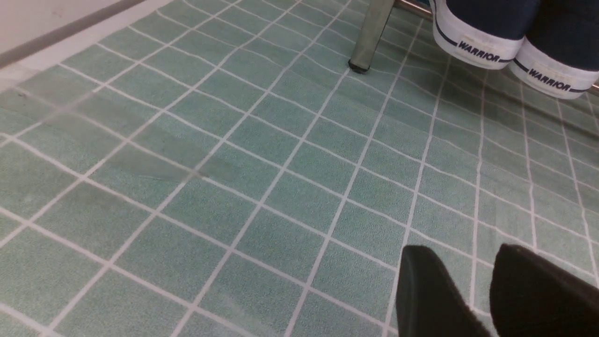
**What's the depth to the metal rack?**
Roughly 13.7 inches.

